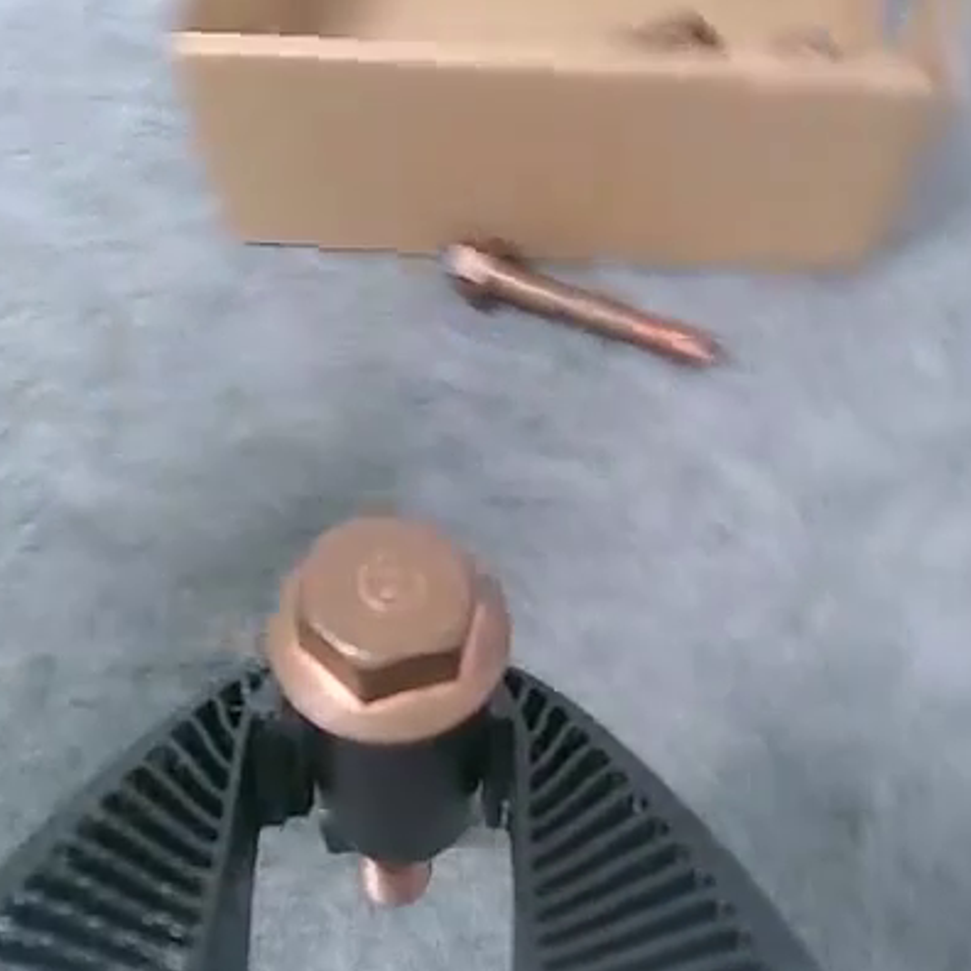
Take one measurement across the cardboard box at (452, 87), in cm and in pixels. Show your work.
Physical span: about 18.7 cm
Endpoints: (182, 87), (952, 87)
Span in pixels = 952 - 182 = 770 px
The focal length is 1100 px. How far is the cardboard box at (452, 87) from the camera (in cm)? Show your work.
Distance = focal length * physical span / span in pixels = 1100 * 18.7 / 770 = 26.7 cm
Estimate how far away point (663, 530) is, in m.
0.269
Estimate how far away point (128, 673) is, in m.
0.259
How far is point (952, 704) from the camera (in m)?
0.242
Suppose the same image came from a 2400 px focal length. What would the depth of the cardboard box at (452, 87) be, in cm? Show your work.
Distance = focal length * physical span / span in pixels = 2400 * 18.7 / 770 = 58.3 cm
